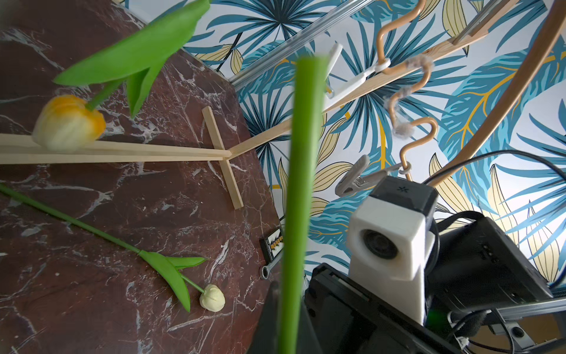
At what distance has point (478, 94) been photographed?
0.60 metres

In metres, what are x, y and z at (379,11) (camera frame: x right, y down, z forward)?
(0.333, -0.527, 0.678)

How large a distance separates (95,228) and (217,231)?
0.740 ft

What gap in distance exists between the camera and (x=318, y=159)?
76.7cm

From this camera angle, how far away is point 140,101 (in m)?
0.18

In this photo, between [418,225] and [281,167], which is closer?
[418,225]

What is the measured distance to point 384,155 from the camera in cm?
68.9

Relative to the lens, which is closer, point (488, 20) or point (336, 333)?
point (336, 333)

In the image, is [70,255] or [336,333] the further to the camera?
[70,255]

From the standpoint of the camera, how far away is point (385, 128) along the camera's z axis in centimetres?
68.6

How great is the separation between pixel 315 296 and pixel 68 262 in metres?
0.27

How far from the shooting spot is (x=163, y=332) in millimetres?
280

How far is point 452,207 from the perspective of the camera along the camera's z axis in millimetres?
636

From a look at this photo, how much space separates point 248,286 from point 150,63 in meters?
0.47

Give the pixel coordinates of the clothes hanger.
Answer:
(517, 92)

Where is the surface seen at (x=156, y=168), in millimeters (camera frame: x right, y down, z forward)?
(-229, -14, 359)

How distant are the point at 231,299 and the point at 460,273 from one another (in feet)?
1.30

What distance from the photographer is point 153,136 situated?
0.37m
